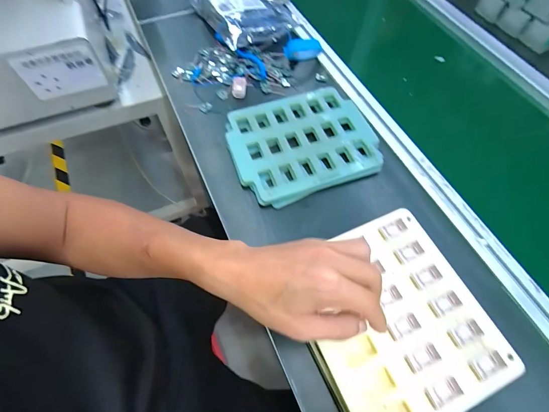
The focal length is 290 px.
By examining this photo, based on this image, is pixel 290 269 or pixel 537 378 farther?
pixel 537 378

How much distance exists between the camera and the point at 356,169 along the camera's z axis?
1.457 ft

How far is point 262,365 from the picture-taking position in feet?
3.130

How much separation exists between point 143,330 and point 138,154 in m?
1.073

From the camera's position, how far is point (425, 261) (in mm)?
336

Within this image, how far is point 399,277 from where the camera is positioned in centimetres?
33.2

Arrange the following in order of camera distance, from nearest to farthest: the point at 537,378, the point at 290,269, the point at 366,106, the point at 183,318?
the point at 290,269, the point at 537,378, the point at 183,318, the point at 366,106

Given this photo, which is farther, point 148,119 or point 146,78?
point 148,119

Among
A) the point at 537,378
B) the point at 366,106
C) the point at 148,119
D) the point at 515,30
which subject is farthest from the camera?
the point at 148,119

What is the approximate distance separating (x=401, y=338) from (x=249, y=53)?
21.40 inches

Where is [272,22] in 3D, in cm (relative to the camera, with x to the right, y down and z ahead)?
(-0.3, -37.4, 59.4)

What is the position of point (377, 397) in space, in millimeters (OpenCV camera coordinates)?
(98, 183, 278)

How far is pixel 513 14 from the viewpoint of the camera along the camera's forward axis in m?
0.622

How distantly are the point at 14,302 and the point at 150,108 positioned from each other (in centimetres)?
51.8

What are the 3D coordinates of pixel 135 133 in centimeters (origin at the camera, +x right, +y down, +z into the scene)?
(-59.8, -31.3, 125.6)

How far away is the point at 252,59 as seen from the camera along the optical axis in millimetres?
561

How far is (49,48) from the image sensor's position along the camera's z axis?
47.9cm

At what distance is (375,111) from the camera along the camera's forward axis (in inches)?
20.59

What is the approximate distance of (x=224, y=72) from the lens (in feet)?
1.817

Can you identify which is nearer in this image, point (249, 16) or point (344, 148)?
point (344, 148)

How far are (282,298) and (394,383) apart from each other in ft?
0.544

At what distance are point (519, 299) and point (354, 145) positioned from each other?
0.302 metres

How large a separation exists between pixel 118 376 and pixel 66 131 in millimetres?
542
